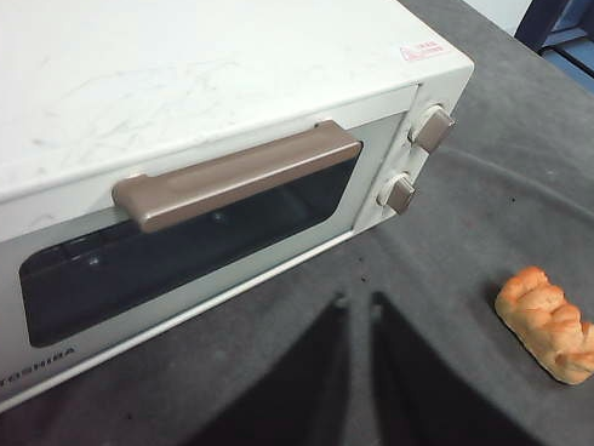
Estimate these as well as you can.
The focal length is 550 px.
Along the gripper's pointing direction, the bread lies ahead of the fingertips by 29.7 cm.
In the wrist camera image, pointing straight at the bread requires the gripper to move down.
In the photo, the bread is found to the right of the gripper.
